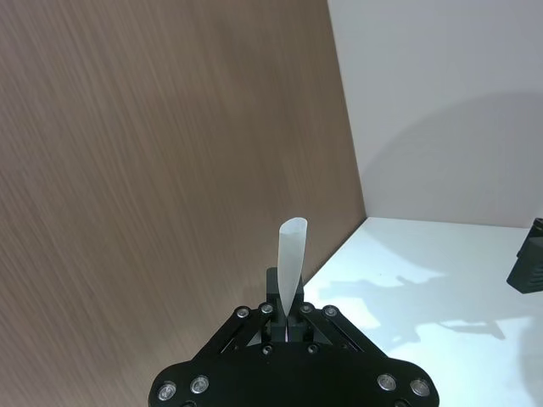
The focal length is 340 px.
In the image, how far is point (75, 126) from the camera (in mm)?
310

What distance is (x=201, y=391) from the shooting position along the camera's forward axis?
0.123 metres

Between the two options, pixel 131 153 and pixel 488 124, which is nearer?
pixel 131 153

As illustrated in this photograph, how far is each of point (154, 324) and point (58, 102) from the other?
0.833 ft

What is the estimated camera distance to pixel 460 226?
2.080 ft

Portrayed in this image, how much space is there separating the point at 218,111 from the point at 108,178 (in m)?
0.167

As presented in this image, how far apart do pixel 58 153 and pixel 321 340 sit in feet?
0.934

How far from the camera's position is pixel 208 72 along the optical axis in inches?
16.40

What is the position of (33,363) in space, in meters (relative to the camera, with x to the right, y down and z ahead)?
(-0.213, 0.142, 0.297)

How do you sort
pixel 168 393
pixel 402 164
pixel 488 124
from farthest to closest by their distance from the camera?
pixel 402 164
pixel 488 124
pixel 168 393

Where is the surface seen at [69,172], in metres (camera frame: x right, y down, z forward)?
(-0.188, -0.031, 0.309)

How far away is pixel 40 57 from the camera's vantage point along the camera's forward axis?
0.936 ft

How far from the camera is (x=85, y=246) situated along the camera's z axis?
1.062 ft

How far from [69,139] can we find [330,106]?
45.2cm

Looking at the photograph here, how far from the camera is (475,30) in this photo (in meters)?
0.476

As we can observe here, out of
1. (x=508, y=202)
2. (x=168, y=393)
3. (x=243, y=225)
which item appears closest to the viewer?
(x=168, y=393)

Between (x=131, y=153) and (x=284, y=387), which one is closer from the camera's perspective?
(x=284, y=387)

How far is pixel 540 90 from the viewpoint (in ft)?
1.535

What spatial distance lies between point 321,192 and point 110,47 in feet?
1.365

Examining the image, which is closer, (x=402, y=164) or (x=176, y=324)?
(x=176, y=324)

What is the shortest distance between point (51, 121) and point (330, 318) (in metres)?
0.294

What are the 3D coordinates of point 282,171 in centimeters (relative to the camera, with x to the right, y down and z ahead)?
(2.0, -5.4, 54.0)

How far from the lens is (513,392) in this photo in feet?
1.096
